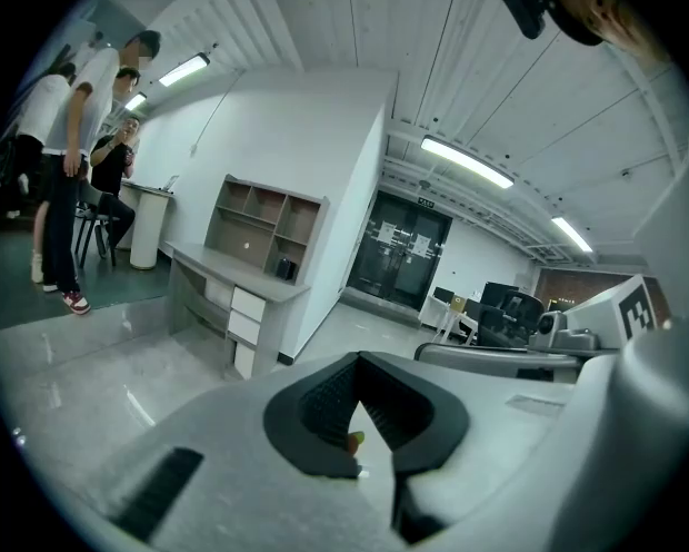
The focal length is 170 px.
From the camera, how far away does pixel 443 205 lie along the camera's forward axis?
2886 millimetres

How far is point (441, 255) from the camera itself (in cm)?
335.5

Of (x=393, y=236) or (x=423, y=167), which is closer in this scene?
(x=423, y=167)

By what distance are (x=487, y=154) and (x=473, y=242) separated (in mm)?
2264

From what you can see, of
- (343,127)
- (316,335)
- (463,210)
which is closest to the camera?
(343,127)

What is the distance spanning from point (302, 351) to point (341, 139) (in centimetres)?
184.4

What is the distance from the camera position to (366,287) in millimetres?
3702

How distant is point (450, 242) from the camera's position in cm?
330.9

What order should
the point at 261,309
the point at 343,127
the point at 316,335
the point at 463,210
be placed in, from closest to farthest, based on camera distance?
the point at 261,309, the point at 343,127, the point at 316,335, the point at 463,210

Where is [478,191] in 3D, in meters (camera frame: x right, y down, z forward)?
(2.252, -1.416, 2.180)

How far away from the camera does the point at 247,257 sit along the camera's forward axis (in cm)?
121.7

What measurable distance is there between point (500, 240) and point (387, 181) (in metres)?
3.080

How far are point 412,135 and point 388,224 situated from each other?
6.610 ft

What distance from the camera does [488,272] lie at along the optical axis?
3.188 metres

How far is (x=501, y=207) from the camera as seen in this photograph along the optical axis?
83.78 inches

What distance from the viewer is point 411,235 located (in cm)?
349.6

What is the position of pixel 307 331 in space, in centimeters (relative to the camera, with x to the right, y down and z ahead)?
(-33.2, 49.0, 144.4)

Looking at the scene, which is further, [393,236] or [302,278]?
[393,236]

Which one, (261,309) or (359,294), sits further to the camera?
(359,294)

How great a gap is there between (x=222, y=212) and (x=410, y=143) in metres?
2.553

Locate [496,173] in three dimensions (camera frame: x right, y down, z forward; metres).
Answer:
(1.594, -1.085, 1.214)

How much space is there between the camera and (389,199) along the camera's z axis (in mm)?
3501

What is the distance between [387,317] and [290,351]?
2.547 m
